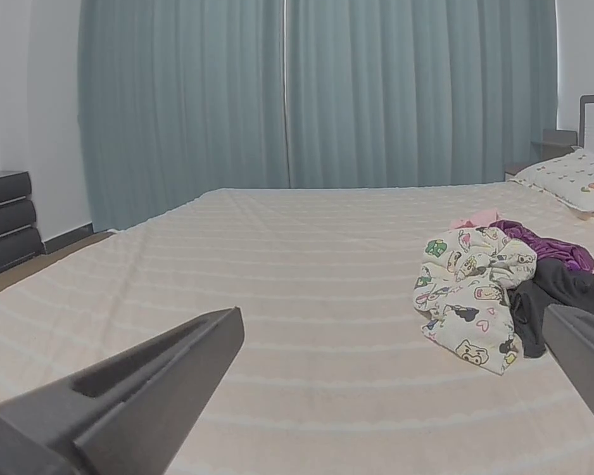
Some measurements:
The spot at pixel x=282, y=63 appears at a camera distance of 1796 mm.
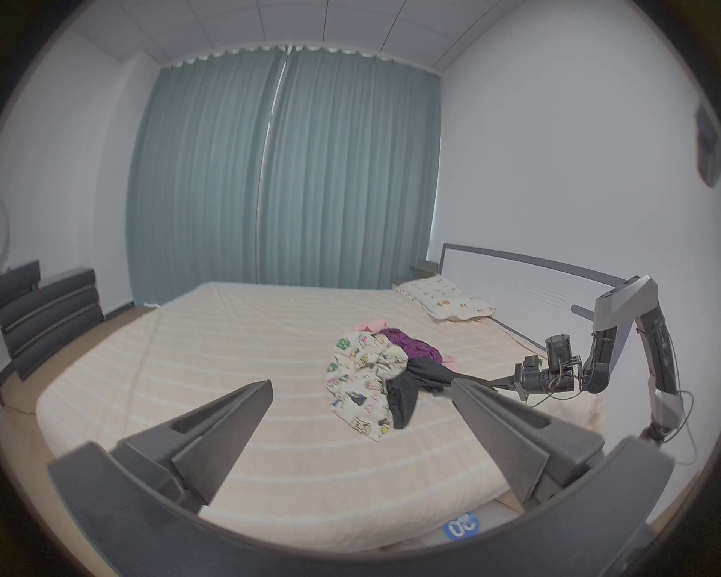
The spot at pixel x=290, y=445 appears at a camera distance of 331 mm.
